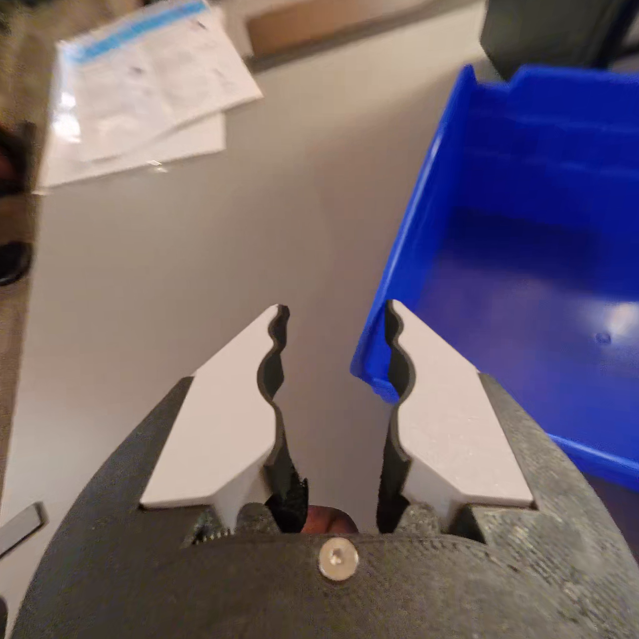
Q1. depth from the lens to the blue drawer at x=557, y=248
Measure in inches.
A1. 9.9 inches

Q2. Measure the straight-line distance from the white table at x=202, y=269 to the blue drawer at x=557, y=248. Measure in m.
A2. 0.304 meters

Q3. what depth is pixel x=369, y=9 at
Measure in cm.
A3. 43.6 centimeters

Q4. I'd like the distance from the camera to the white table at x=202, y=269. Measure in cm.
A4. 31.1 centimeters

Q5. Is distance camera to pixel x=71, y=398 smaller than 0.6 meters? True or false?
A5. true

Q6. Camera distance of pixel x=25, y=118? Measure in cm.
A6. 219.4 centimeters

